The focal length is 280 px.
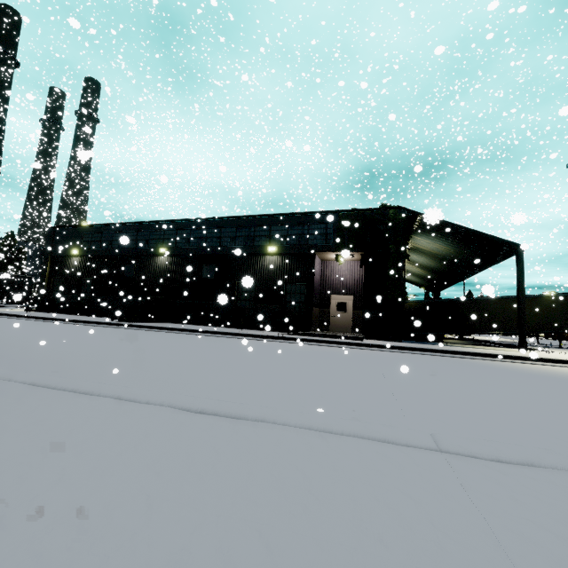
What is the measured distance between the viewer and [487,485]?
1.82m

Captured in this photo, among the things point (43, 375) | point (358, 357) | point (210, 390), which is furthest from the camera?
point (358, 357)

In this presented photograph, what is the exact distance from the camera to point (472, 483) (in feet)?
6.06

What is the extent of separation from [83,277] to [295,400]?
26500mm

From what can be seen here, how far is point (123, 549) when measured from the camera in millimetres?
1162

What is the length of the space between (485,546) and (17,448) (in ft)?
9.17

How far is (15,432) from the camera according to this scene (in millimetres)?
2154

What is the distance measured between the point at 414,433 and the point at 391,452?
45cm

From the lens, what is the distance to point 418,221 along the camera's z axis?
681 inches

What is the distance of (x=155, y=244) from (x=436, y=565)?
2434cm

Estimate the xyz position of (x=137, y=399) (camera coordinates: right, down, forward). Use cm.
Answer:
(-156, 123, 302)

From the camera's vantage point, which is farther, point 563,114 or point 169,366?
point 169,366

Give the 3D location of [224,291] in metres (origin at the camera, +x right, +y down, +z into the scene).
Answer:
(-4.21, 0.53, 19.94)

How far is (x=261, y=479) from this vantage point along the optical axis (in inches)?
68.7

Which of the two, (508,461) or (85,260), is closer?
(508,461)

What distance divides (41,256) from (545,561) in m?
84.0

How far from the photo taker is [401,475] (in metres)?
1.89

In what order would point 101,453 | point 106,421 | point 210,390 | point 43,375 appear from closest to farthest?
point 101,453 < point 106,421 < point 43,375 < point 210,390

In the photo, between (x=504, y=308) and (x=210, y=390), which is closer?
(x=210, y=390)

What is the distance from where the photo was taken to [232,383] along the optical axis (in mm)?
5133

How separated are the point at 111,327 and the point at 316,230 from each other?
543 inches

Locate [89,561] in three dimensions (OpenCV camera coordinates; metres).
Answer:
(-0.76, 1.08, 1.11)

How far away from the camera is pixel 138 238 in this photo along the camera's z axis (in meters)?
23.2
